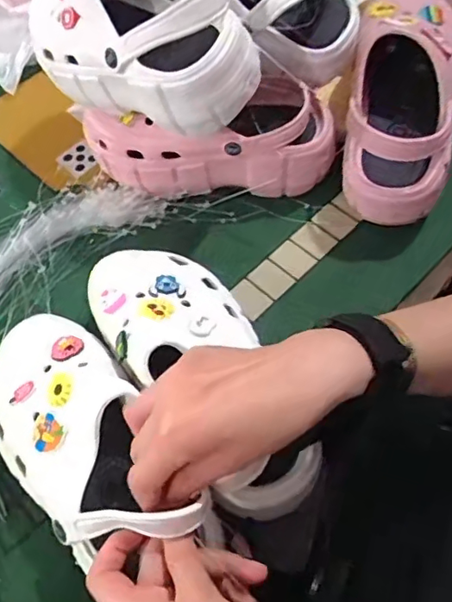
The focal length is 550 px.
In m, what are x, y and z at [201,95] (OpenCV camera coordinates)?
(-0.019, -0.162, 0.435)

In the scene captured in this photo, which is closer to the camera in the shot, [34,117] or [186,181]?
[186,181]

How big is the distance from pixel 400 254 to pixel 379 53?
21.0 cm

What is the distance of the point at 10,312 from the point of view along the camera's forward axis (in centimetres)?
53.2

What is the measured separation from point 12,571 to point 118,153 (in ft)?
1.253

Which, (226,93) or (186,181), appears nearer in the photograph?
(226,93)

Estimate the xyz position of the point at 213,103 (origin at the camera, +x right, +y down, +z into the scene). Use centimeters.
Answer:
(-1.0, -15.9, 44.6)

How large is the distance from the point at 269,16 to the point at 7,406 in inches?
15.07

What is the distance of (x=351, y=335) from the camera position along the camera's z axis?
12.77 inches

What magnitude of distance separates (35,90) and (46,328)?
384 millimetres

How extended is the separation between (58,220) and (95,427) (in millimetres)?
268

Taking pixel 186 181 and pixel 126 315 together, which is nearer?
pixel 126 315

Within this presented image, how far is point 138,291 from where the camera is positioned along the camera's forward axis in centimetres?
44.4

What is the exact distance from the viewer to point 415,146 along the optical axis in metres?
0.462

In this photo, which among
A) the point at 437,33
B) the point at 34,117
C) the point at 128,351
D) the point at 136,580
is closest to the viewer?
the point at 136,580

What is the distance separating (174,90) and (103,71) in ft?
0.275

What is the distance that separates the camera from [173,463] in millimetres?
298

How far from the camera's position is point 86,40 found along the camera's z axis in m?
0.469

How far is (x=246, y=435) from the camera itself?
0.295 meters

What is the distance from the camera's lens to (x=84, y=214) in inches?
22.18

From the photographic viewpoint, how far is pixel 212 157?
1.754ft

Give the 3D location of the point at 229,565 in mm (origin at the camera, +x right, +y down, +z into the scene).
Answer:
(2, 158, 331)

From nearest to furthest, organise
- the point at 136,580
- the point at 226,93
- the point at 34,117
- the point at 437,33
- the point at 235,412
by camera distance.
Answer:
the point at 235,412, the point at 136,580, the point at 226,93, the point at 437,33, the point at 34,117
